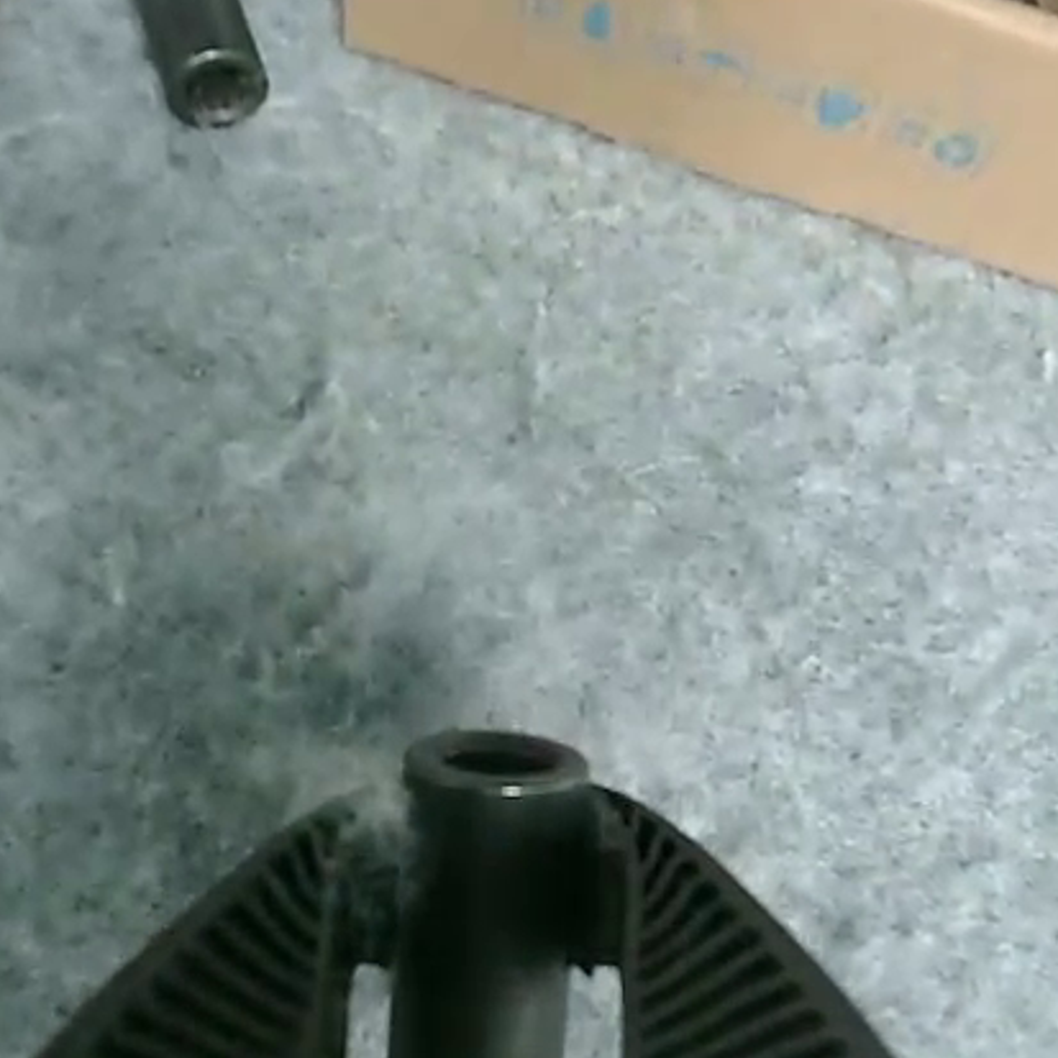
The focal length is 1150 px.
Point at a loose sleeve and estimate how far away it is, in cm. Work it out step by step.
Location: (203, 47)
Endpoints: (155, 63), (250, 31)
Size in the image = sqrt((250 - 155)^2 + (63 - 31)^2) = 100 px
Actual size ≈ 1.7 cm
Depth = focal length * actual size / size in the image = 1150 * 1.7 / 100 = 19.6 cm
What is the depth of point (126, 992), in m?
0.089
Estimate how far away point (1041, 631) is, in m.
0.203
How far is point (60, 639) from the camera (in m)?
0.173
